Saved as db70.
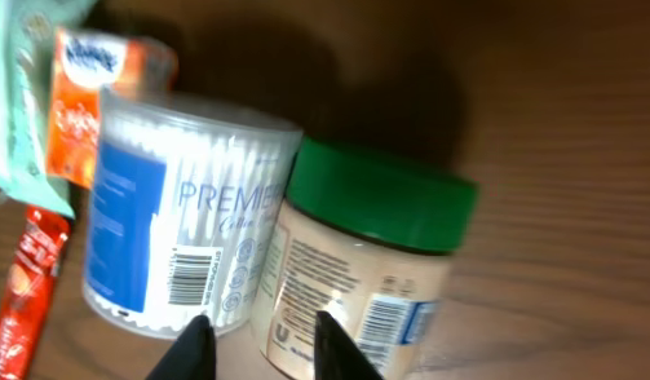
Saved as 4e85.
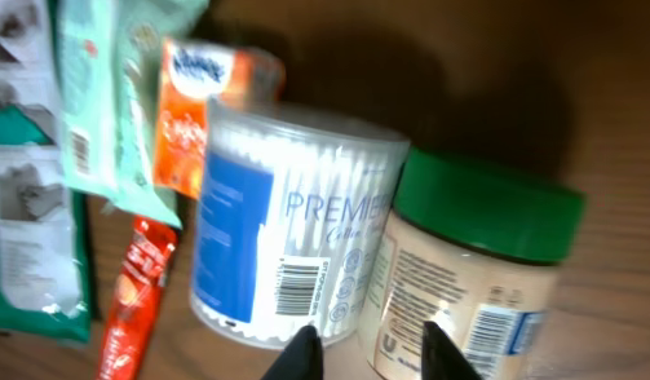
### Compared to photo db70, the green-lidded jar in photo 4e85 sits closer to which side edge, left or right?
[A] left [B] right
B

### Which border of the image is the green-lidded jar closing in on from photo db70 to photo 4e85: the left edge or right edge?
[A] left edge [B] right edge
B

